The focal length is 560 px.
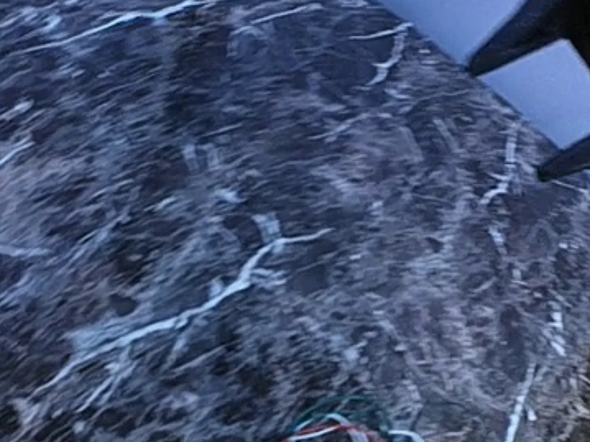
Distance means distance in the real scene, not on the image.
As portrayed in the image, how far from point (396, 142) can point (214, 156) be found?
0.177 meters

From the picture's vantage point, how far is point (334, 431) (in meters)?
0.318

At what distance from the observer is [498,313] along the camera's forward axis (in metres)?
0.426

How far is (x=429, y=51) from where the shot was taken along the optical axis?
2.048 feet

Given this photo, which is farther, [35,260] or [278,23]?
[278,23]

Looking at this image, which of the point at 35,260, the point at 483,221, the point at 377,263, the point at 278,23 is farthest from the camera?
the point at 278,23

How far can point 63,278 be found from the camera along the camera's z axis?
12.13 inches

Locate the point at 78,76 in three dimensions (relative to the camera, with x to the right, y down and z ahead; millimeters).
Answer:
(-165, -113, 403)

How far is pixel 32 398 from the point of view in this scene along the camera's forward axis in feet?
0.860

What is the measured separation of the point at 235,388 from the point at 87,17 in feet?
1.117

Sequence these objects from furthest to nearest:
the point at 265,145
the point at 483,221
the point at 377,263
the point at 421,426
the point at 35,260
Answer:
the point at 483,221, the point at 265,145, the point at 377,263, the point at 421,426, the point at 35,260

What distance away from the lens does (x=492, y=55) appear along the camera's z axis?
0.820 ft

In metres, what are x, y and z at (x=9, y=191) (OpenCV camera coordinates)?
(-0.180, -0.021, 0.326)

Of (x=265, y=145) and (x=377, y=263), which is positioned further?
(x=265, y=145)

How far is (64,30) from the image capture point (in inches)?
16.88

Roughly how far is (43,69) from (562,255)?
48.8 cm

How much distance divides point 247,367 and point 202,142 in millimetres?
174

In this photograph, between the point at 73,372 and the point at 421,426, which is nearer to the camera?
the point at 73,372

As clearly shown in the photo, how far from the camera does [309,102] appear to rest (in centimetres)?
48.3

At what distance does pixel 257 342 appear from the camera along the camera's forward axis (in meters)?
0.333

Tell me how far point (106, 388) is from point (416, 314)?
22.0 centimetres

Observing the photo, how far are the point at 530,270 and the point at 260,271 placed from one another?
0.255m

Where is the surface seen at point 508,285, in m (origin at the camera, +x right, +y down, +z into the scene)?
(0.180, 0.051, 0.450)
